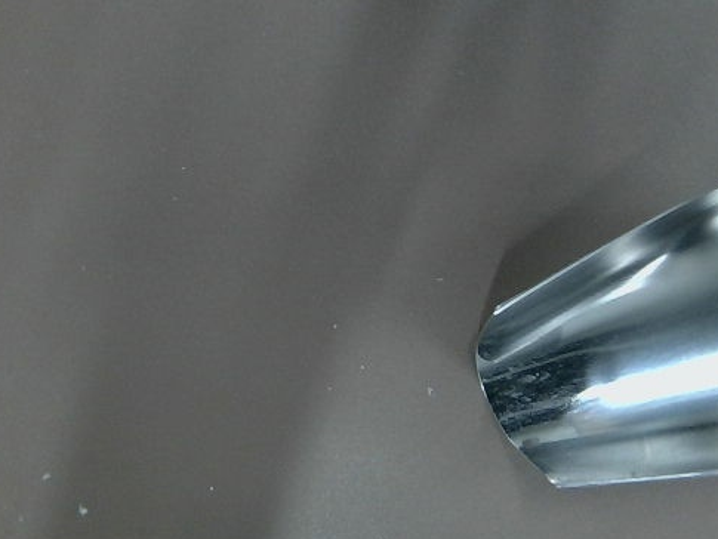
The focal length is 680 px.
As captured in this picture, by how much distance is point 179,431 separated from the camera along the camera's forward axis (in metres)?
0.263

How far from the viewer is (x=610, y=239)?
0.816 ft

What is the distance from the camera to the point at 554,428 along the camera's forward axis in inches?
9.61

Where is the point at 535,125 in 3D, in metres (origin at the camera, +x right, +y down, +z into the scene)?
(0.065, -0.053, 0.249)

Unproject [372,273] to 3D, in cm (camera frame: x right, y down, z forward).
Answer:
(0.5, 0.1, 25.5)

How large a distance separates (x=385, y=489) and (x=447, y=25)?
0.174 meters

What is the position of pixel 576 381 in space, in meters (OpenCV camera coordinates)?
(0.077, 0.040, 0.241)

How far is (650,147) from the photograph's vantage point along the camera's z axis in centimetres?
24.7

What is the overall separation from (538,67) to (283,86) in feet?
0.307

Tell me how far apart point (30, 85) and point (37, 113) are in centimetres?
1.1

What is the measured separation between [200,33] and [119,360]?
12.6 cm

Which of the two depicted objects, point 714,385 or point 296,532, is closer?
point 714,385

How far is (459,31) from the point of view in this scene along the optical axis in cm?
24.9

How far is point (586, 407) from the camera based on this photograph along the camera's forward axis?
241 mm

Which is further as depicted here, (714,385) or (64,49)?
(64,49)

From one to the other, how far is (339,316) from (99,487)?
0.374ft

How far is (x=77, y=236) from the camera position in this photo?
0.858 ft

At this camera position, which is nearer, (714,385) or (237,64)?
(714,385)

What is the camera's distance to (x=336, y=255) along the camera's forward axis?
0.840 feet

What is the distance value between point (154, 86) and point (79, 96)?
0.029 metres

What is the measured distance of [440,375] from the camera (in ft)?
0.838
